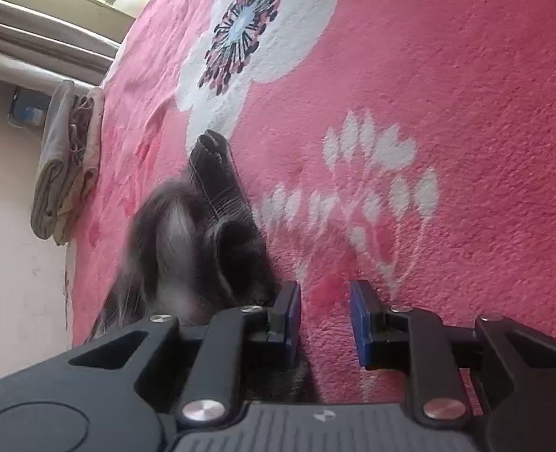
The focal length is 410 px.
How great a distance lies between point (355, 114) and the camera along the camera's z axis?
0.628ft

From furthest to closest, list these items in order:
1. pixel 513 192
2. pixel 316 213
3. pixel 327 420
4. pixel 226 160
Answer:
pixel 226 160 → pixel 316 213 → pixel 513 192 → pixel 327 420

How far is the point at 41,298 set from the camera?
126.6 centimetres

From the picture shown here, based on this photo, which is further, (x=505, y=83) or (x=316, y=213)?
(x=316, y=213)

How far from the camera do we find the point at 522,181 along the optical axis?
0.392ft

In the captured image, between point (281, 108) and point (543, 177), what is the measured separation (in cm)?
16.6

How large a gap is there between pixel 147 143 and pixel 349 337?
1.221 feet

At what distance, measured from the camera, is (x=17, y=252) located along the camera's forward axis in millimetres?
1280

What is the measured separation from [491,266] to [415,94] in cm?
8.3

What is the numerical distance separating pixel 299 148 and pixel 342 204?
52mm

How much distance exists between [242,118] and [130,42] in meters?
0.561

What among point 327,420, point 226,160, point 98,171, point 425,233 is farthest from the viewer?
point 98,171

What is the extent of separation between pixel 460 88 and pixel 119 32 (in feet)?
6.510

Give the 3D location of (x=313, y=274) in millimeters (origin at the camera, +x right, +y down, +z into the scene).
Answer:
(16, 22, 188)

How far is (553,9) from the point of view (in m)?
0.117

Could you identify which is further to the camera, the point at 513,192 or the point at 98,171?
the point at 98,171

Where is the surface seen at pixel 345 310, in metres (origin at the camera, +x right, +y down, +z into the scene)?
(0.027, 0.035, 0.167)

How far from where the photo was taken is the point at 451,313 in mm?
130

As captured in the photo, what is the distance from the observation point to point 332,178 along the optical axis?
0.193 meters

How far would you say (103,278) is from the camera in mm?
472

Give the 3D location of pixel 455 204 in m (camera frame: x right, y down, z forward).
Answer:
(0.064, -0.007, 0.139)

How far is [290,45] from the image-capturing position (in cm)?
25.5

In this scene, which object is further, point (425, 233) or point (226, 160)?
point (226, 160)
